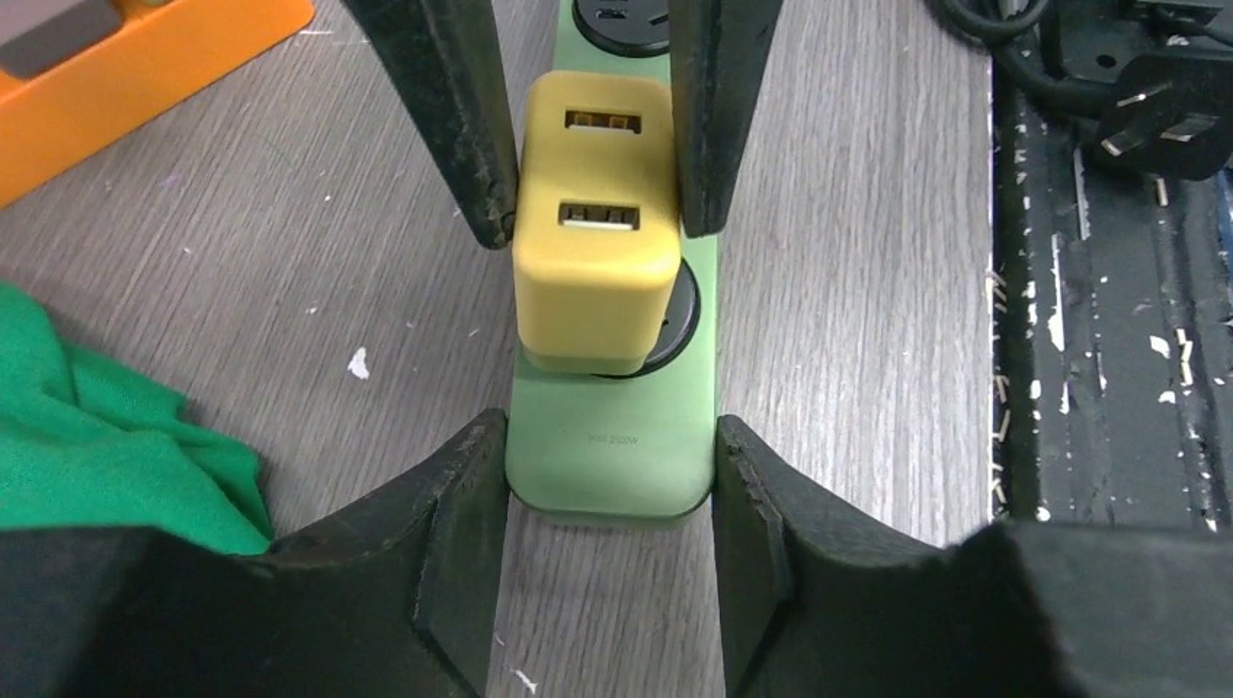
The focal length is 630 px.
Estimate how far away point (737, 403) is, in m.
0.186
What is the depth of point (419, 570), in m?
0.078
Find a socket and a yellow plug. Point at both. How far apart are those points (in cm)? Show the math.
Socket: at (627, 35), depth ≈ 16.4 cm
Yellow plug: at (596, 226), depth ≈ 9.6 cm
Offset across the image ≈ 6.4 cm
Depth offset = 16.4 − 9.6 = 6.8 cm
Distance = √(offset across the image² + depth offset²) = √(6.4² + 6.8²) = 9.3 cm
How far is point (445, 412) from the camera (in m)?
0.190
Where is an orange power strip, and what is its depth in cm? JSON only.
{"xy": [182, 42], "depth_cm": 22.9}
